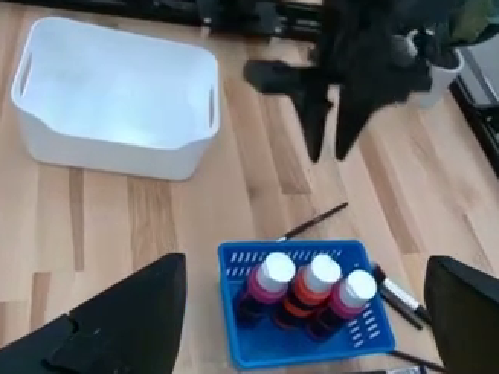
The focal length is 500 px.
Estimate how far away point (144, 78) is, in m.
0.569
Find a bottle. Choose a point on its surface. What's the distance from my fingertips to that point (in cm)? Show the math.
Where the fingertips would meet: at (310, 275), depth ~ 10.9 cm
Bottle: at (269, 278), depth ~ 40.0 cm
Ahead = object depth - fingertip depth = 40.0 - 10.9 = 29.1 cm
Right of the fingertips ~ -0.5 cm
Down from the fingertips ~ 5.2 cm
Distance = sqrt(ahead**2 + right**2 + down**2) = sqrt(29.1**2 + (-0.5)**2 + 5.2**2) = 29.6 cm
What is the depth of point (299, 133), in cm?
65.7
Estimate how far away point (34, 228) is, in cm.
46.7
